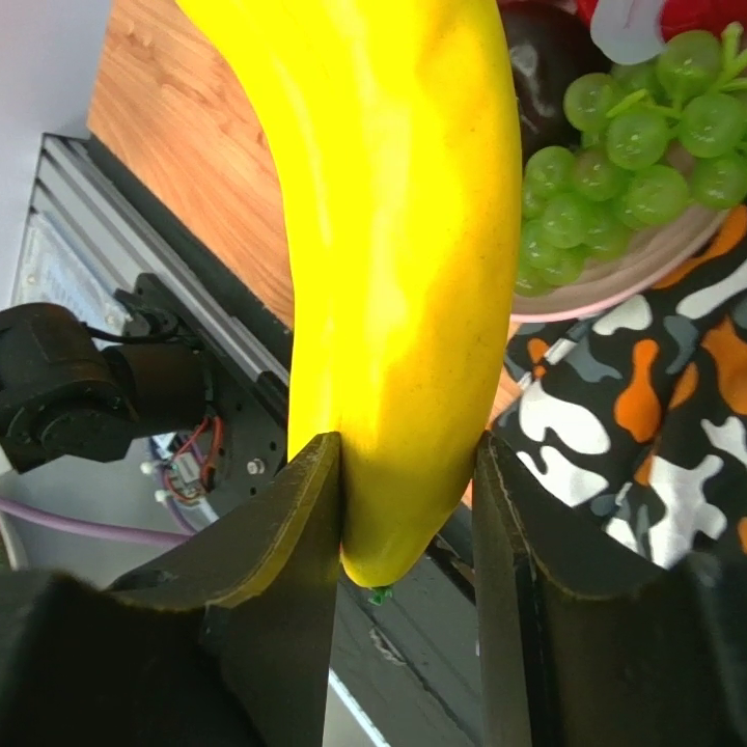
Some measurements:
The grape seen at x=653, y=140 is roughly 0.8 in across.
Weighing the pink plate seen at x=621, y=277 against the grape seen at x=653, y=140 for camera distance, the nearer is the grape.
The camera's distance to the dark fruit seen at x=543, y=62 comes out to 9.0 in.
